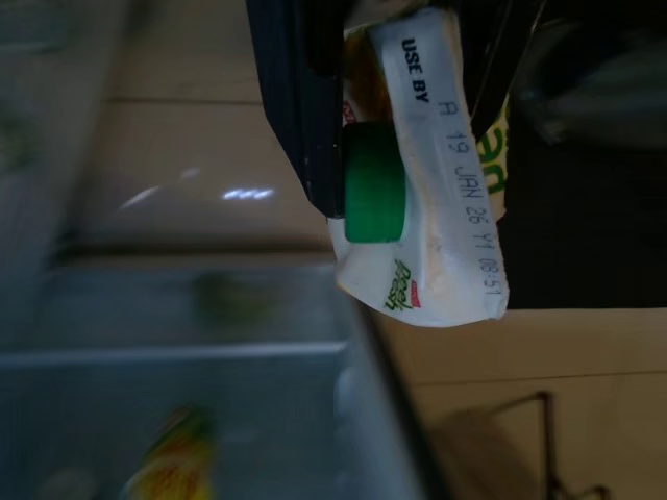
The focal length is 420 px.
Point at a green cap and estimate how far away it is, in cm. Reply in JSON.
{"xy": [373, 185], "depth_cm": 7.8}
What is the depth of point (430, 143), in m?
0.069
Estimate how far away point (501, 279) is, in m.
0.077
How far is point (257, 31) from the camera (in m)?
0.066
